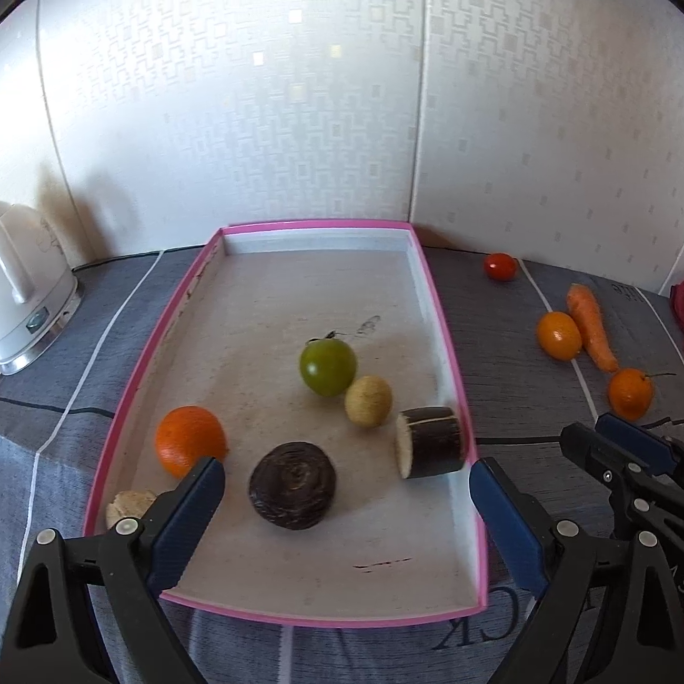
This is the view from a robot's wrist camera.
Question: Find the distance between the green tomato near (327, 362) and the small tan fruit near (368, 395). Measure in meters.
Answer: Close to 0.029 m.

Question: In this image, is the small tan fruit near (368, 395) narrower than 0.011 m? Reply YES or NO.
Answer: NO

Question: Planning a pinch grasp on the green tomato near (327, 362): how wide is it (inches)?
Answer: Around 1.2 in across.

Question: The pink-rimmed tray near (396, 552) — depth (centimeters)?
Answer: 13.5 cm or so.

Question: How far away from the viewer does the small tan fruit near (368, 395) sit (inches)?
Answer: Approximately 6.6 in.

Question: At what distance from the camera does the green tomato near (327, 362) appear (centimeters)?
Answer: It's 17.4 cm away.

